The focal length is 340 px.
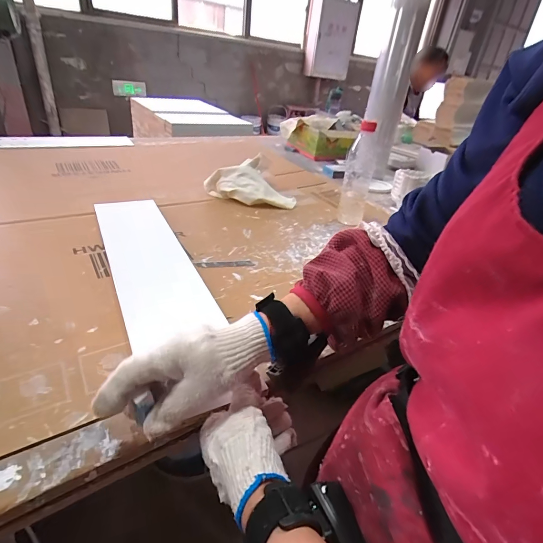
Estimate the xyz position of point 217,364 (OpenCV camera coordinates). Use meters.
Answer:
(-0.045, 0.079, 0.289)

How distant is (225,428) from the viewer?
0.300 m

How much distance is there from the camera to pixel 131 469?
0.326m

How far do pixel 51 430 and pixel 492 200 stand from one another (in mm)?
387

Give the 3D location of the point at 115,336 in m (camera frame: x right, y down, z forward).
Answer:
(-0.192, 0.080, 0.421)

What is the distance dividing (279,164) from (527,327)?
1005 millimetres

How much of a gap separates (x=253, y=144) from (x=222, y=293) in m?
1.025

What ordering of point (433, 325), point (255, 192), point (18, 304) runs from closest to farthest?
point (433, 325) → point (18, 304) → point (255, 192)

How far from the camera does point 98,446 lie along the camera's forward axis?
311 millimetres

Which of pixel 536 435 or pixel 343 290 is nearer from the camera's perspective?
pixel 536 435

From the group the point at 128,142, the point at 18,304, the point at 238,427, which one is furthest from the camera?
the point at 128,142

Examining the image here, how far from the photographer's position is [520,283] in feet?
0.429

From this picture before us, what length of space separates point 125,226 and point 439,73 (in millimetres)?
2486

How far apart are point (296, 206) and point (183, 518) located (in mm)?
790

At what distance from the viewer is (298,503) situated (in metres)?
0.238

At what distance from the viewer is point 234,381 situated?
0.297 m

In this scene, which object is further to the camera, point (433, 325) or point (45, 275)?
point (45, 275)

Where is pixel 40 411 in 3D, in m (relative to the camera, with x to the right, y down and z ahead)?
(-0.223, 0.135, 0.329)

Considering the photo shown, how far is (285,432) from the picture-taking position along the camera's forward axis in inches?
14.22

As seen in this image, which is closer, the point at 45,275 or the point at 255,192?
the point at 45,275

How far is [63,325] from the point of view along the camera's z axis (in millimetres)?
426

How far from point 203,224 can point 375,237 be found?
474 mm

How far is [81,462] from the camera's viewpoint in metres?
0.299
